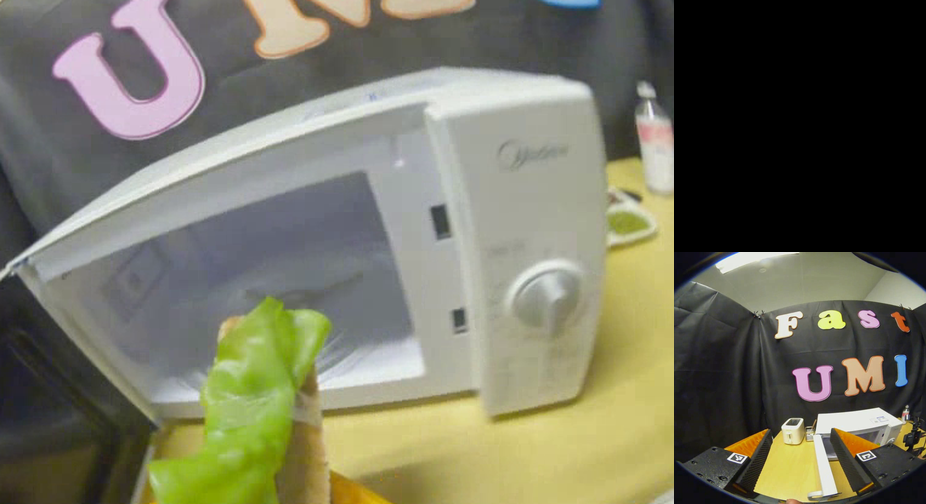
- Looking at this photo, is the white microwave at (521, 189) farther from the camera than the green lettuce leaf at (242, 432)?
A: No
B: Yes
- B
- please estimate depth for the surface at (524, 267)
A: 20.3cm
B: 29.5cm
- A
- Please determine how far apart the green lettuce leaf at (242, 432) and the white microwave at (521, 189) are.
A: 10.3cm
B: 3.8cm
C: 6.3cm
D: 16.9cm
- D
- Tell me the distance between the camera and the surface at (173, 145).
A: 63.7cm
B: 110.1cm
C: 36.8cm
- A
